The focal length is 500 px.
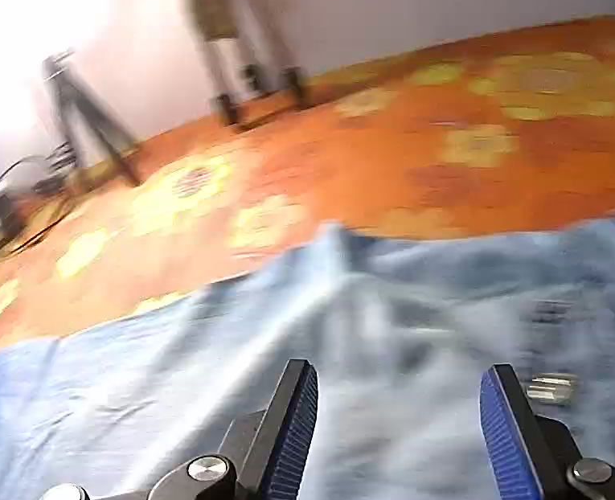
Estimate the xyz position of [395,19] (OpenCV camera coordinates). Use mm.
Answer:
(104, -297, 588)

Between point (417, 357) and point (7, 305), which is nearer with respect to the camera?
point (417, 357)

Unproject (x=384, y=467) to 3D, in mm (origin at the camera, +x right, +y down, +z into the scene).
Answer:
(34, 103, 219)

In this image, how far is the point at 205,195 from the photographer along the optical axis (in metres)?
0.530

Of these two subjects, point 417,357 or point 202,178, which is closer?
point 417,357

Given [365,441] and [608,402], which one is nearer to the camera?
[608,402]

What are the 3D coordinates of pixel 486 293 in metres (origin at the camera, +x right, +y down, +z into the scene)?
(0.097, 0.024, 0.260)

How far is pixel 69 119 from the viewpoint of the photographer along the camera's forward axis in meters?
0.573

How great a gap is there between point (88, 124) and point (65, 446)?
39.7 centimetres

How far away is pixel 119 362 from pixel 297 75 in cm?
37.9

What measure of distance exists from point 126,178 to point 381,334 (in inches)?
18.86

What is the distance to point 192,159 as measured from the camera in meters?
0.600

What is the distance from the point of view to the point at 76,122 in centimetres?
58.5

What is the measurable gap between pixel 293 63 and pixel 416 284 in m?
0.443

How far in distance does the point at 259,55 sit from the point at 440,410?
53.4 centimetres

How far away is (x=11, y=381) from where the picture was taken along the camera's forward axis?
1.317 ft

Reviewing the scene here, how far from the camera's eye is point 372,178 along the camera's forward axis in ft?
1.465

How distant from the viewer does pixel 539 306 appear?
0.781 ft

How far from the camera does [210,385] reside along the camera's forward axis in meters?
0.303

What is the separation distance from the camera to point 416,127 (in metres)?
0.484

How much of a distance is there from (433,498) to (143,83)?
0.628m

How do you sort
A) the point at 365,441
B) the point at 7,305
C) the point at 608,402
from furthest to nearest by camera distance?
the point at 7,305
the point at 365,441
the point at 608,402

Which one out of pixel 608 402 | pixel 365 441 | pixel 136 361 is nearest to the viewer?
pixel 608 402
